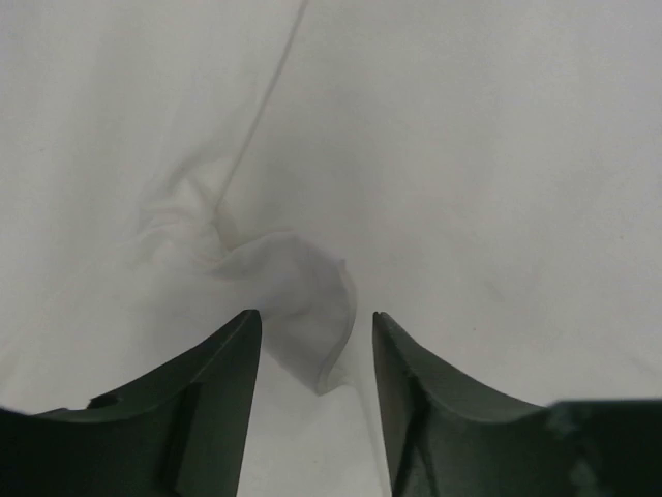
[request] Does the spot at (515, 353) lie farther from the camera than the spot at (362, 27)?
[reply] Yep
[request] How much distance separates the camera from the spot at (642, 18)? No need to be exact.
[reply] About 15 cm
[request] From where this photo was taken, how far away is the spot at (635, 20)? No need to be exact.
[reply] About 15 cm
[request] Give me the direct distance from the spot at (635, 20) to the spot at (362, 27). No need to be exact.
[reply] About 11 cm
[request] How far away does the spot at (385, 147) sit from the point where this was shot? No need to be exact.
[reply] About 16 cm
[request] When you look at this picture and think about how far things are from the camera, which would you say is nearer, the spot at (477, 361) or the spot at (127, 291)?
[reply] The spot at (127, 291)
